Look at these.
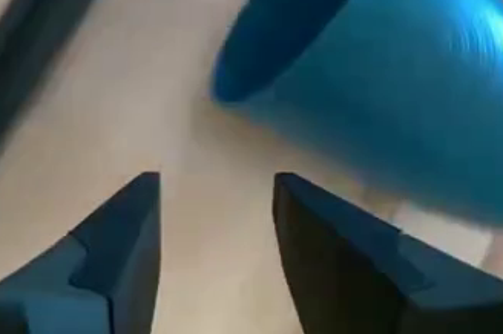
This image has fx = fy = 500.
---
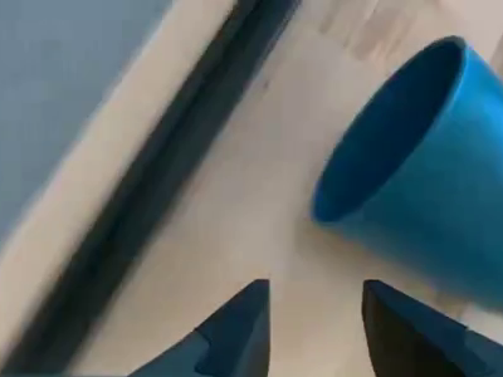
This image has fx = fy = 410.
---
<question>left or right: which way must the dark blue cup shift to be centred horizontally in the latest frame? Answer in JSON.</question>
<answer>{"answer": "left"}</answer>
